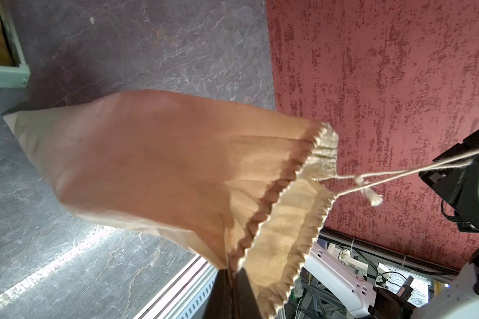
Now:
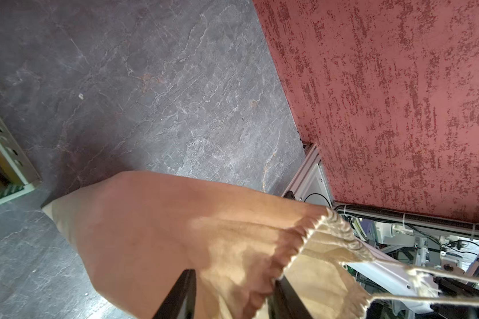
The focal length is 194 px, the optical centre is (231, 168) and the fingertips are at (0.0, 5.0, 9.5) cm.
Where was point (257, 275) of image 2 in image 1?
[279, 171]
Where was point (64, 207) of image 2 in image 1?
[35, 119]
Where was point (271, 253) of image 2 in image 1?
[286, 157]
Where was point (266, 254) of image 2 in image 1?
[282, 158]
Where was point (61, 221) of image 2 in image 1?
[25, 134]
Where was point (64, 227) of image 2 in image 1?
[29, 140]
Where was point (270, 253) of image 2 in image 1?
[285, 158]
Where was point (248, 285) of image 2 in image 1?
[270, 178]
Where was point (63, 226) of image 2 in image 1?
[29, 139]
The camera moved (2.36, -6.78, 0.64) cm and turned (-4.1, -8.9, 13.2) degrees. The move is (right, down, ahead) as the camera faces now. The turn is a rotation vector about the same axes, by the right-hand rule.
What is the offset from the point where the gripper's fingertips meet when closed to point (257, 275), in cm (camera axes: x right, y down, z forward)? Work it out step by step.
Same point in image 1: (279, 171)
Lens distortion: small
With the camera's turn undone = (279, 171) rotated by (4.1, 8.9, -13.2) degrees = (310, 142)
Parallax in y = 142 - 275 = -133 px
Pixels from centre = 142 - 168 = -26 px
Depth = (focal length · move down - pixels from centre · move ahead) / parallax = (194 · (-6.78) - (-26) · 0.64) / (-133) = (-1315.32 - (-16.64)) / (-133) = -1298.68 / (-133) = 9.8 cm
Right of the camera ≈ 1.3 cm
Down from the camera ≈ 5.1 cm
Offset = (right, down, depth) - fingertips = (1.3, 5.1, 9.8) - (0.0, 5.0, 9.5) = (1.3, 0.1, 0.3) cm
Would the fingertips close on that exact spot? yes
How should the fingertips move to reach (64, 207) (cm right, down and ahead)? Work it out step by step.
Same point in image 1: (35, 119)
Lens distortion: small
With the camera's turn undone = (35, 119) rotated by (4.1, 8.9, -13.2) degrees = (80, 149)
Parallax in y = 149 - 207 = -58 px
Pixels from centre = 149 - 168 = -19 px
Depth = (focal length · move down - pixels from centre · move ahead) / parallax = (194 · (-6.78) - (-19) · 0.64) / (-58) = (-1315.32 - (-12.16)) / (-58) = -1303.16 / (-58) = 22.5 cm
Right of the camera ≈ -19.5 cm
Down from the camera ≈ 4.3 cm
Offset = (right, down, depth) - fingertips = (-19.5, 4.3, 22.5) - (0.0, 5.0, 9.5) = (-19.5, -0.7, 13.0) cm
Would the fingertips close on that exact spot? no
